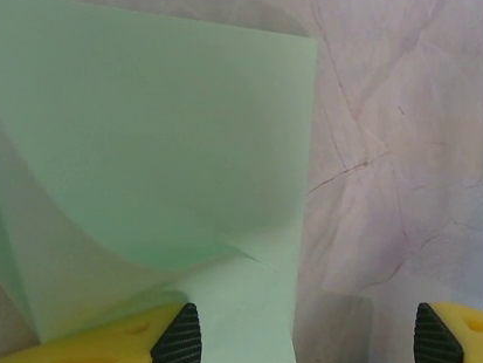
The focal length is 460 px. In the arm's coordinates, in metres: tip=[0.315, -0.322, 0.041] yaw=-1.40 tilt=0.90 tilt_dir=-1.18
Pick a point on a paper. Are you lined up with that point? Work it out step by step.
Paper: pixel (122, 138)
Spot straight below the gripper: (232, 289)
Offset right in the image ≈ -0.022 m
Offset up in the image ≈ 0.040 m
Image right, in the arm's axes = (cos(yaw), sin(yaw)) = (cos(-1.40), sin(-1.40)) = (0.170, -0.985)
Image up, in the arm's axes = (-sin(yaw), cos(yaw)) = (0.985, 0.170)
Move = offset right · image right + offset up · image up = -0.022 · (0.170, -0.985) + 0.040 · (0.985, 0.170) = (0.036, 0.028) m
Target = tip + move = (0.315, -0.322) + (0.036, 0.028) = (0.351, -0.294) m
Length of the move = √(0.036² + 0.028²) = 0.046 m
Lined up (within 0.02 m)? 0.046 ≥ 0.02, so no
